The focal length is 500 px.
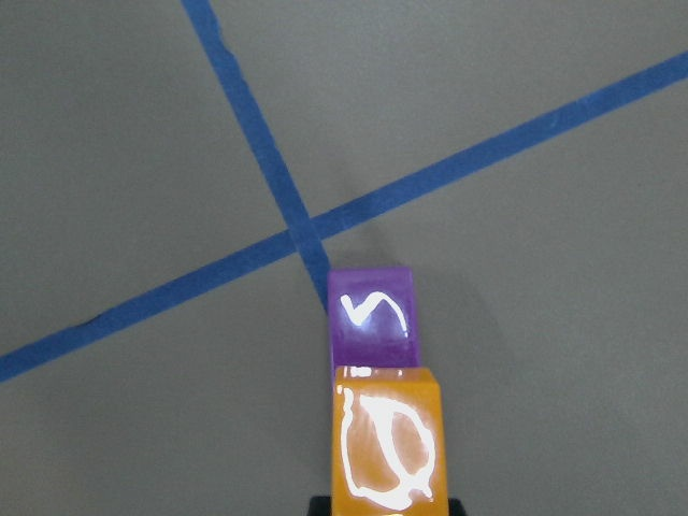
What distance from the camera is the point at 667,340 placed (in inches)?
7.86

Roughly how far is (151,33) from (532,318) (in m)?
0.192

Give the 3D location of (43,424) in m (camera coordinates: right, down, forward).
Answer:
(-0.125, 0.069, 0.205)

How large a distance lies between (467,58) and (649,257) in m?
0.108

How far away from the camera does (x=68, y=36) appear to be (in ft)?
0.656

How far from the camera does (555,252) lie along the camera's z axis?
0.200 metres

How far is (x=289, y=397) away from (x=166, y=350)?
5.4 cm

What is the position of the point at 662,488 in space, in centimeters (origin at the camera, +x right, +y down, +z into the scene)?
(12.9, 9.4, 20.1)

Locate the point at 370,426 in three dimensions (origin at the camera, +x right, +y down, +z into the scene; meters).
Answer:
(0.007, 0.048, 0.140)

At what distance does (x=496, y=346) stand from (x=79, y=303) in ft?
0.560

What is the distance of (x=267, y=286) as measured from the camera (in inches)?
7.94

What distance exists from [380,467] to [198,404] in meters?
0.096

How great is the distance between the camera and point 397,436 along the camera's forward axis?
139mm

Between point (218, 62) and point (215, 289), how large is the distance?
0.091 meters

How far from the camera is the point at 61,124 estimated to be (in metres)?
0.201

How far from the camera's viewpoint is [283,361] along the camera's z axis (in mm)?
202

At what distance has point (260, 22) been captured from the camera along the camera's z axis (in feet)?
0.653

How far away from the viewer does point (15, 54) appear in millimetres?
200
